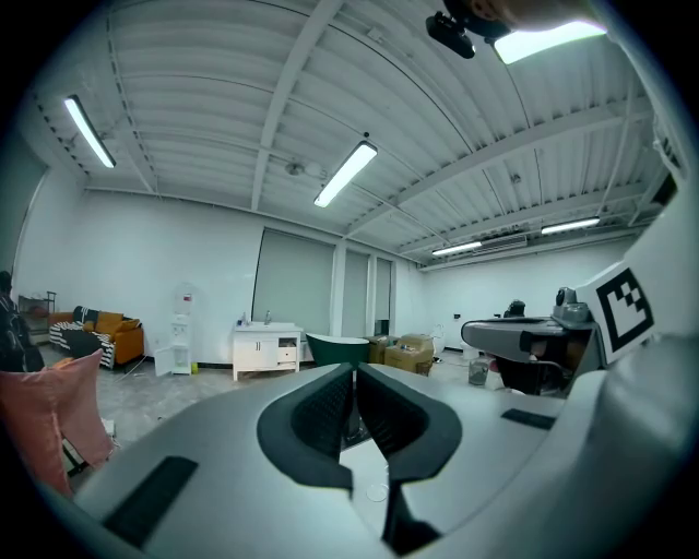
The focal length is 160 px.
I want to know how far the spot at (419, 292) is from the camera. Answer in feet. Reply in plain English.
16.7 ft or so.
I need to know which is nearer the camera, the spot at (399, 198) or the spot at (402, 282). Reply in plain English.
The spot at (399, 198) is the nearer one.
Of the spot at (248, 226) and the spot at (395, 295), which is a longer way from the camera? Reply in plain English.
It would be the spot at (395, 295).
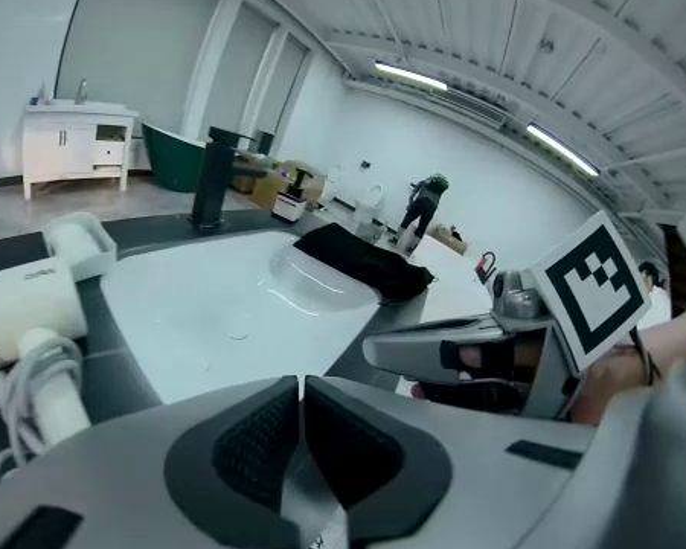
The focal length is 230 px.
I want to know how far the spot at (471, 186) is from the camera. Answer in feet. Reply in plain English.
13.0 ft or so.
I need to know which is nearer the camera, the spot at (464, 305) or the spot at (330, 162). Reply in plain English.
The spot at (464, 305) is the nearer one.
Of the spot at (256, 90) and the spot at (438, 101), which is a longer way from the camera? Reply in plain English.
It would be the spot at (438, 101).
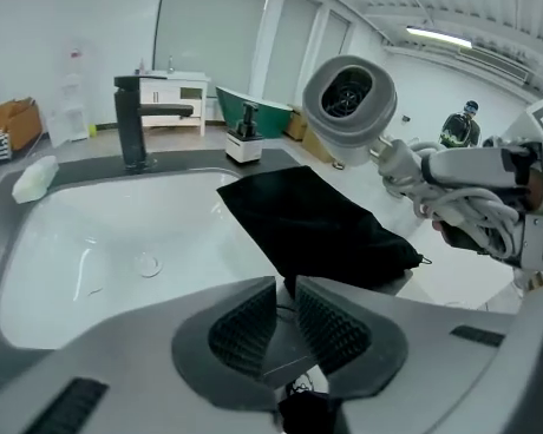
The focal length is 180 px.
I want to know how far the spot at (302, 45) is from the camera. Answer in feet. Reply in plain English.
7.6 ft or so.
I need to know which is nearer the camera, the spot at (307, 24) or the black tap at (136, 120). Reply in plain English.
The black tap at (136, 120) is the nearer one.
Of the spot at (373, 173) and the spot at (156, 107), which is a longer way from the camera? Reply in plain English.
It would be the spot at (373, 173).
